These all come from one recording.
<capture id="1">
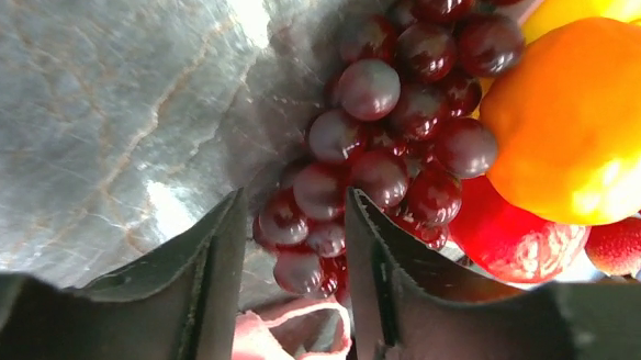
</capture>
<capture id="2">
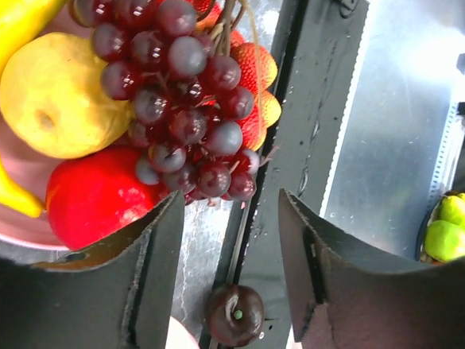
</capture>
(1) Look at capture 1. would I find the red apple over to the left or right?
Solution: right
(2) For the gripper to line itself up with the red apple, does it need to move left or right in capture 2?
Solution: left
